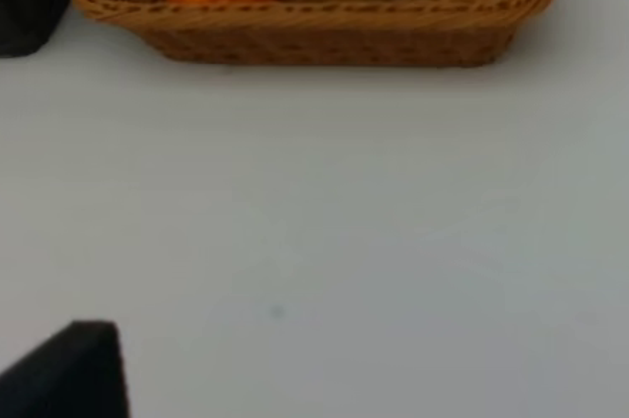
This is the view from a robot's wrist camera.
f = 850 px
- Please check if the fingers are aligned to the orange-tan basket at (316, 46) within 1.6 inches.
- no
